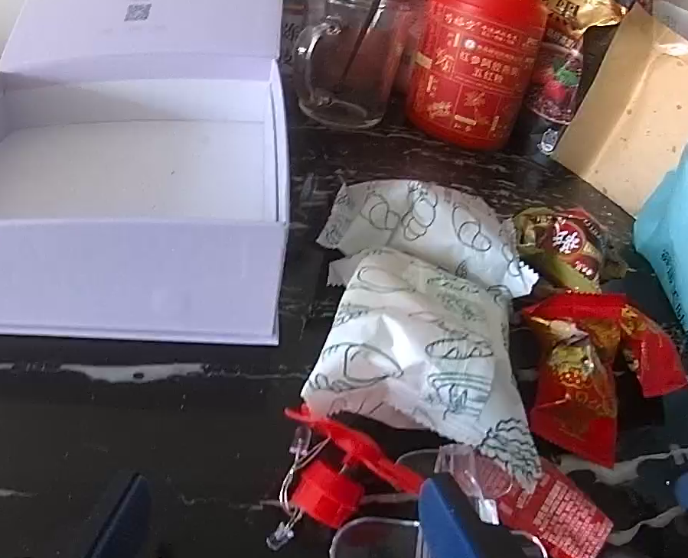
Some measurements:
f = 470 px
Q1. please estimate depth for the open box located at x=73, y=270
I need it in centimeters.
A1. 14.9 cm from the camera.

Q2. Give the depth of the flat sachet located at x=563, y=514 relative to the camera. I need it in centimeters.
A2. About 14.2 cm.

Q3. The canister located at x=478, y=59 is it farther from camera than the spot at x=57, y=209?
A3. Yes.

Q4. Please tell me the depth of the spot at x=324, y=24 as seen from the camera. I need it in centimeters.
A4. It's roughly 30.4 cm from the lens.

Q5. What is the distance between the camera and the spot at x=226, y=408, in centimeters?
A5. Maybe 16.2 cm.

Q6. depth check: the spot at x=616, y=300 vs the spot at x=578, y=158, which is farther
A6. The spot at x=578, y=158 lies farther out.

Q7. Depth of the spot at x=589, y=169 from the viewer, in centimeters?
A7. 41.7 cm, roughly.

Q8. Tell me the distance between the camera and the spot at x=520, y=493. I need it in centimeters.
A8. That's 14.8 cm.

